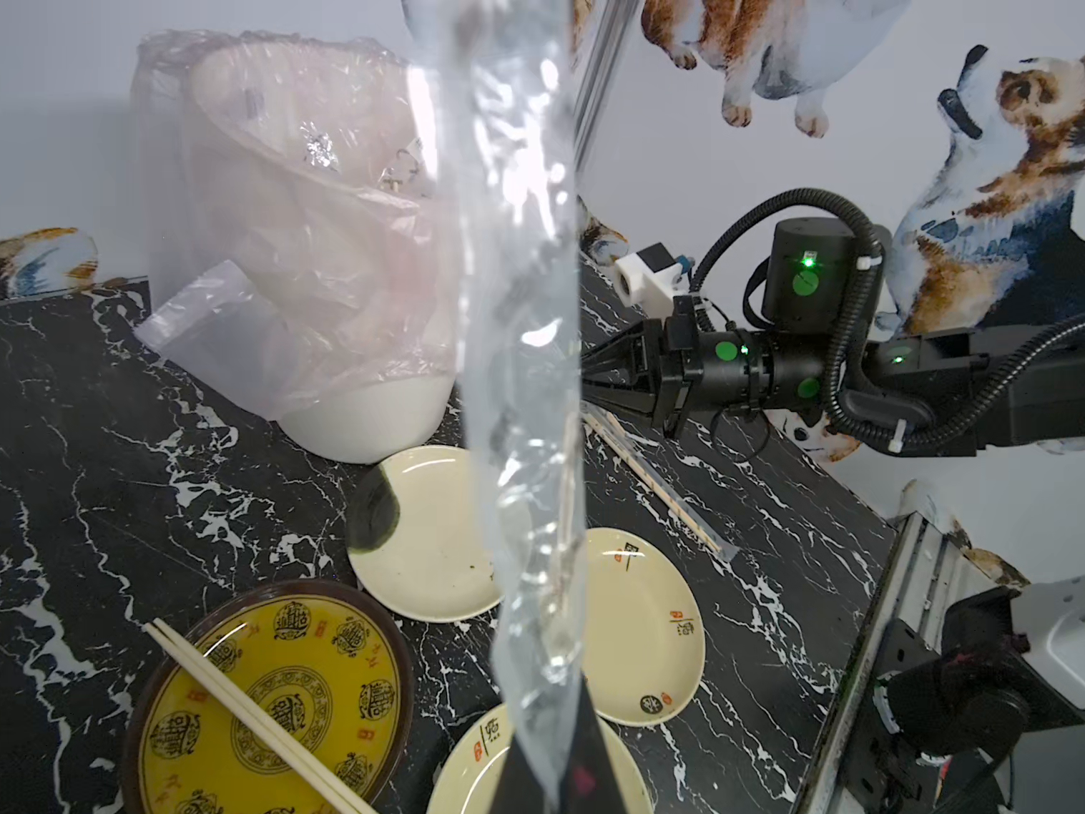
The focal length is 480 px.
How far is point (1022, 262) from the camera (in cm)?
50.7
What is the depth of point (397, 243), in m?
0.256
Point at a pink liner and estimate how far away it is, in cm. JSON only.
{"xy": [302, 298], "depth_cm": 26.0}
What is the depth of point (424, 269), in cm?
27.2
